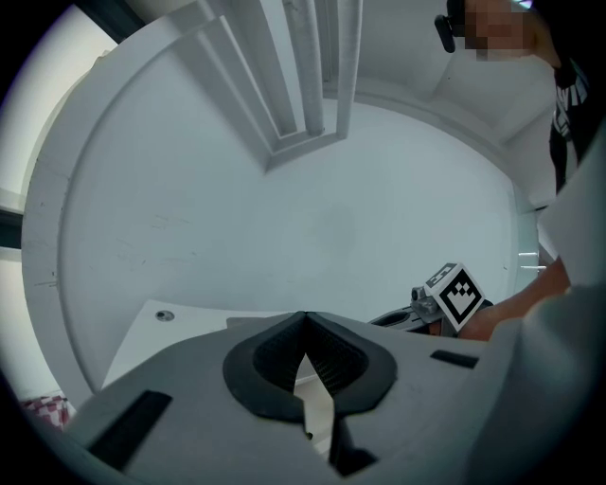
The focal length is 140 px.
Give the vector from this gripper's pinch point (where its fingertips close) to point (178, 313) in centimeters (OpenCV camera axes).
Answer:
(-46.5, 20.6, 27.7)

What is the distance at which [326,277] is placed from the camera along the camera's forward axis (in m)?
0.841

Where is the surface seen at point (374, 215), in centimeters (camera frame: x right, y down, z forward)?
(43.9, -16.5, 83.4)

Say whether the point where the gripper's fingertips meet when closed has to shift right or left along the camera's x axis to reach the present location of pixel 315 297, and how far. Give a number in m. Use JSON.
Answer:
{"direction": "right", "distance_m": 0.062}

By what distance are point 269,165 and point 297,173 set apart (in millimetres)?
247

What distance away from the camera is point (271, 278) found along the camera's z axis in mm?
895

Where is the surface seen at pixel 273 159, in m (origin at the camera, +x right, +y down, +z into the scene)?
(-0.239, -0.633, 0.996)

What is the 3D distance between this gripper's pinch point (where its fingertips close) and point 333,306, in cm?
79.9

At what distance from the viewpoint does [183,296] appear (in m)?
0.532

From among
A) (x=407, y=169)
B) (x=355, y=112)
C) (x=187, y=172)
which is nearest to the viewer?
(x=187, y=172)

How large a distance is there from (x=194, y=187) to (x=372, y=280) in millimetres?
1031

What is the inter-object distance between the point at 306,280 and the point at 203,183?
75.4cm

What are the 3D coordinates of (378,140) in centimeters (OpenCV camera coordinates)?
(56.3, -77.3, 88.3)

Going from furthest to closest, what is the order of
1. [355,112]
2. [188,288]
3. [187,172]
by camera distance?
[355,112], [188,288], [187,172]

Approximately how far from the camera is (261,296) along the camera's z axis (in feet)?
2.923

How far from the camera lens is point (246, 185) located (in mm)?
834

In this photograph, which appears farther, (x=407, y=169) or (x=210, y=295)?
(x=407, y=169)

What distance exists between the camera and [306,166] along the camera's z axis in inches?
37.17

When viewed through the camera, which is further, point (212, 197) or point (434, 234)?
point (434, 234)

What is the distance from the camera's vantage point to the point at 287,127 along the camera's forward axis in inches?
38.33

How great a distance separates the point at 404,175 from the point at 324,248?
77.0 centimetres

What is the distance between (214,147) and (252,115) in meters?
0.359

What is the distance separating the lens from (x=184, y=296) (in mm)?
537

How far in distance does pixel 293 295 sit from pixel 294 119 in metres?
1.266

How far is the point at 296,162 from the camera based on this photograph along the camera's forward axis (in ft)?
3.149

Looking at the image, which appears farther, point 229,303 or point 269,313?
point 229,303

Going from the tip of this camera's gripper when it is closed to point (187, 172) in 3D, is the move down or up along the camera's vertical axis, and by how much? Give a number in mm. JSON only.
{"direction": "up", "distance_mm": 324}
